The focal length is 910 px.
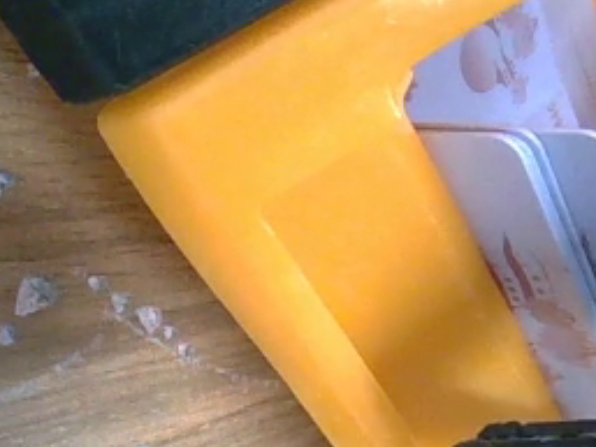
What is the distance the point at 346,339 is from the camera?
0.106 m

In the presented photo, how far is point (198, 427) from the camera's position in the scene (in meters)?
0.135

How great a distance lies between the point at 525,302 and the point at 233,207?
0.039 metres

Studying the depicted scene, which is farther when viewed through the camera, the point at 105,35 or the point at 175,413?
the point at 175,413

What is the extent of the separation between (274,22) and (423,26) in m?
0.014

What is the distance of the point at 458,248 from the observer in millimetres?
104

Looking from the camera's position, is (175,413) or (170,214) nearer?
(170,214)

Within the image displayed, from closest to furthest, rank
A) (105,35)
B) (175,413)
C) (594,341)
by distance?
(105,35) < (594,341) < (175,413)

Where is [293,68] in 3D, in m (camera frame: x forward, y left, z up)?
(0.087, 0.000, 0.015)

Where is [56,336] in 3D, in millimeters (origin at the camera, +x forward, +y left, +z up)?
(117, 31, -15)

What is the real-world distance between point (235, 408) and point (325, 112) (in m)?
0.067

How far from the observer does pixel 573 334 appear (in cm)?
10.9

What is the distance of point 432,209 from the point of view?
100mm

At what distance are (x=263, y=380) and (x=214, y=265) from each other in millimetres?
53

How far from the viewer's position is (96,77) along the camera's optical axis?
0.281 feet

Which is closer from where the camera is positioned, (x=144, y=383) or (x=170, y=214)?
(x=170, y=214)

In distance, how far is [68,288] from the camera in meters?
0.119

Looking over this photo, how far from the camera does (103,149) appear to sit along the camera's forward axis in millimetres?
125

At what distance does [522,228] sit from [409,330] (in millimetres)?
18

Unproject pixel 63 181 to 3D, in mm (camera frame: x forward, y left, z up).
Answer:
(119, 31, 5)

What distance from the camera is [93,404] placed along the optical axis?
121 millimetres

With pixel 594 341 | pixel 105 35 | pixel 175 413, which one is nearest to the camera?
pixel 105 35

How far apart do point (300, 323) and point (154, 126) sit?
2.9cm
